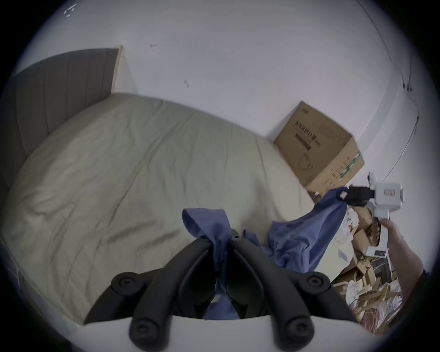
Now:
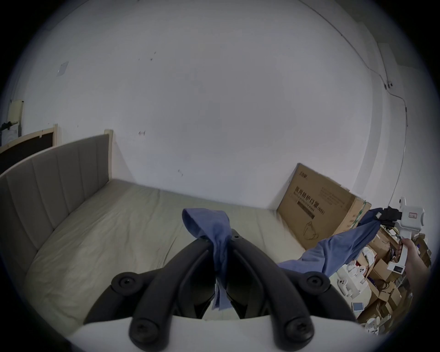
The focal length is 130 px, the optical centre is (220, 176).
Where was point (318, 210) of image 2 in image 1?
[314, 142]
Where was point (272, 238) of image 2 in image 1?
[269, 156]
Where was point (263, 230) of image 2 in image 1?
[261, 148]
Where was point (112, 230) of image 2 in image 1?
[111, 122]
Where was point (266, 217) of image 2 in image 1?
[264, 142]
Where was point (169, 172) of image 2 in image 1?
[174, 83]
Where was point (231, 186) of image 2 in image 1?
[234, 105]
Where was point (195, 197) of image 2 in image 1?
[197, 109]
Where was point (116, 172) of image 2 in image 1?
[119, 86]
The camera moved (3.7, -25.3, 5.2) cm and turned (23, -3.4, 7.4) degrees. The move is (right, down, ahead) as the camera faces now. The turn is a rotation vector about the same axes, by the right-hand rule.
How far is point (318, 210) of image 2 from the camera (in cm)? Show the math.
In image 1: (314, 142)
Lens distortion: too large to triangulate
Depth by eye ≈ 71.2 cm
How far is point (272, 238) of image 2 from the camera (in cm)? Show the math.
In image 1: (269, 156)
Lens distortion: too large to triangulate
Depth by eye ≈ 75.8 cm
